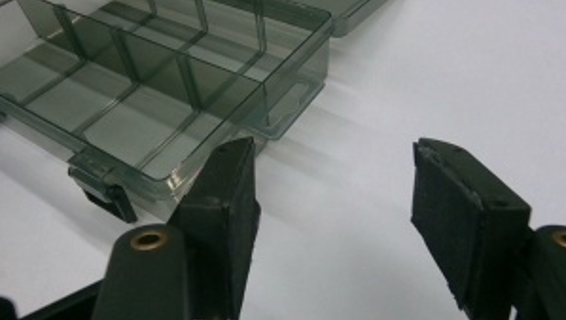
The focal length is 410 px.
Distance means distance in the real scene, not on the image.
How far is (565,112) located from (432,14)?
11.1 centimetres

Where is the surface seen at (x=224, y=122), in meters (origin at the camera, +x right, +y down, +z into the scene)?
(-0.023, -0.015, 0.166)

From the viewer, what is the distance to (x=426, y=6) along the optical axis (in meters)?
0.285

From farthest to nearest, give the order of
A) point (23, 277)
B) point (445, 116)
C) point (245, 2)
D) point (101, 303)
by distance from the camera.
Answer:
point (245, 2) → point (445, 116) → point (23, 277) → point (101, 303)

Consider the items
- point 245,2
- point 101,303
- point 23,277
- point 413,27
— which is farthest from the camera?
point 413,27

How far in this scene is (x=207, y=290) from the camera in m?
0.078

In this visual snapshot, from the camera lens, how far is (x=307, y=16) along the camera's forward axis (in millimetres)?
219

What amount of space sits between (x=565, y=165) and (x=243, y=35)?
195 mm

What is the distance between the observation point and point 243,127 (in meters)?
0.175

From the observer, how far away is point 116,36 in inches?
8.91

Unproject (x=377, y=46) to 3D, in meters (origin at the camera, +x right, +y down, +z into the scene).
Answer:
(0.061, -0.073, 0.259)

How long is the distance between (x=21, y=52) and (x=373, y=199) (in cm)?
25.1

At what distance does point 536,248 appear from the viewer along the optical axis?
0.065 metres

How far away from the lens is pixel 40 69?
0.871 ft

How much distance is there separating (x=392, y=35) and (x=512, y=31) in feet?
0.257

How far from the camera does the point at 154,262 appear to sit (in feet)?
0.214

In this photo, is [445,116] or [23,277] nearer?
[23,277]

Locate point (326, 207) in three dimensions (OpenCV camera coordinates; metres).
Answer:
(0.020, 0.021, 0.186)

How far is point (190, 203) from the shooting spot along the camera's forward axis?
75mm

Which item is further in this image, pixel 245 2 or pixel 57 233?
pixel 245 2

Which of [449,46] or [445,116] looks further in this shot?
[449,46]

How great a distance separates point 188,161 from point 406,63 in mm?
156

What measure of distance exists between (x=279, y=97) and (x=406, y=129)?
0.073m
